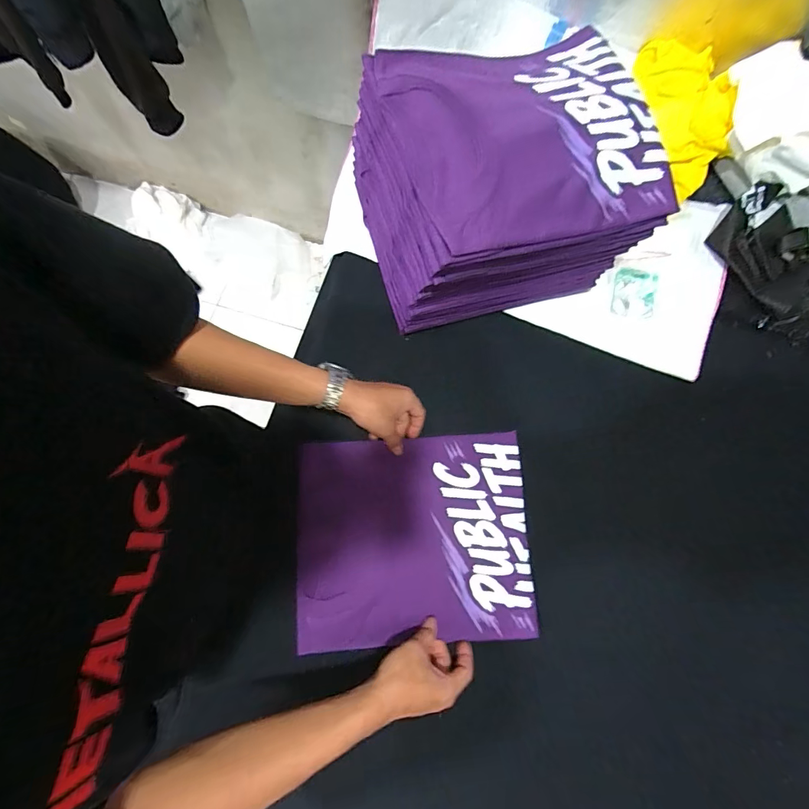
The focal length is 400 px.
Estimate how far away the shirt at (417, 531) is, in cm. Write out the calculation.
Edge pixels: (297, 543), (528, 543)
Physical span ≈ 32.9 cm
Span in pixels = 528 - 297 = 231 px
Distance = focal length * physical span / span in pixels = 400 * 32.9 / 231 = 57.0 cm
